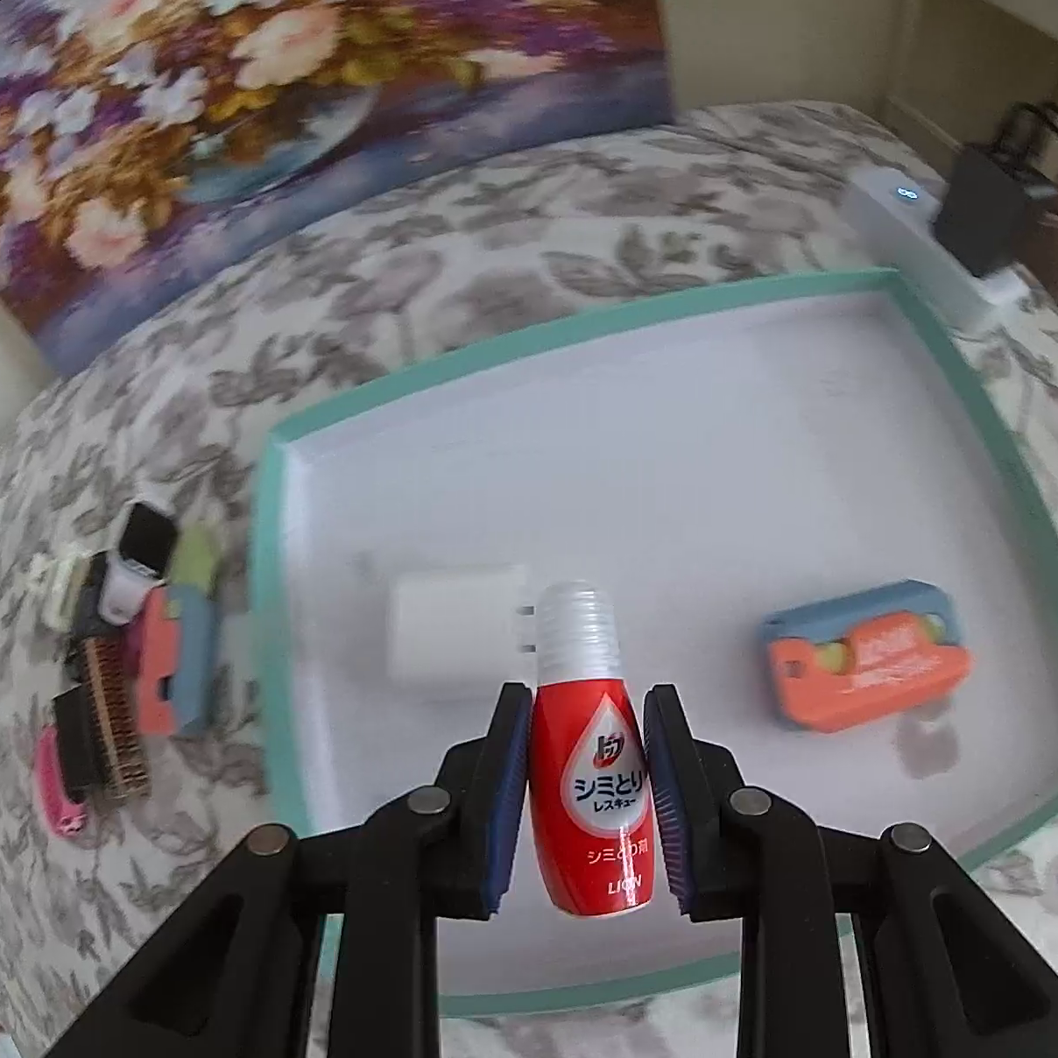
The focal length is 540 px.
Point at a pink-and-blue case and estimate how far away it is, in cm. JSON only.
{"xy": [173, 659], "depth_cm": 18.5}
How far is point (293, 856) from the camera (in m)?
0.064
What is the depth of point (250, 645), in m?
0.202
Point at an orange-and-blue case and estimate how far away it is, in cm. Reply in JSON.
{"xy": [870, 659], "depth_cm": 14.8}
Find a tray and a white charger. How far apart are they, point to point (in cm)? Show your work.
Tray: pixel (265, 606), depth: about 17.7 cm
White charger: pixel (454, 632), depth: about 16.1 cm
Offset in the image plane: about 8.0 cm
Depth offset = 17.7 - 16.1 = 1.6 cm
Total distance = sqrt(offset in the image plane^2 + depth offset^2) = sqrt(8.0^2 + 1.6^2) = 8.2 cm
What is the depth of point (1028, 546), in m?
0.161
